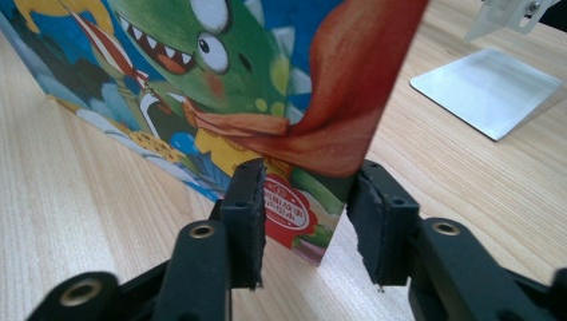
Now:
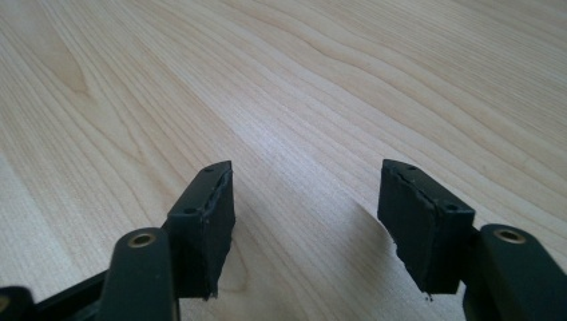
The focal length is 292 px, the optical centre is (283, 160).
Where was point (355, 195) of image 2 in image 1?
out of view
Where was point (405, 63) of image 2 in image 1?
[489, 224]
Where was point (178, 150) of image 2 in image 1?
[274, 298]
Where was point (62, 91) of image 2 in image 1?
[169, 210]
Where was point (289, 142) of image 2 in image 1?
[380, 305]
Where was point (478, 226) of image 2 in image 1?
on the gripper
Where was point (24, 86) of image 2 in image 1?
[138, 199]
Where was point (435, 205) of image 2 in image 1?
on the gripper
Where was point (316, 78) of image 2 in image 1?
hidden
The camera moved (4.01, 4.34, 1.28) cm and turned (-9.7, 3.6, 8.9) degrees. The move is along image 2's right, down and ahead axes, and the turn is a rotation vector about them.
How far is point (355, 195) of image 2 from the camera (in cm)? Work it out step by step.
In image 1: out of view, so can't triangulate
Depth ≈ 11.5 cm
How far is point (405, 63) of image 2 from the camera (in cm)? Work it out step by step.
In image 1: (489, 224)
Lens distortion: small
With the camera's turn undone = (489, 224) rotated by (9.7, -3.6, -8.9) degrees = (463, 143)
Parallax in y = 143 - 63 = 80 px
Pixels from centre = 143 - 160 = -17 px
Depth = (focal length * move down - pixels from centre * move ahead) / parallax = (292 * 4.34 - (-17) * 1.28) / 80 = (1267.28 - (-21.76)) / 80 = 1289.04 / 80 = 16.1 cm
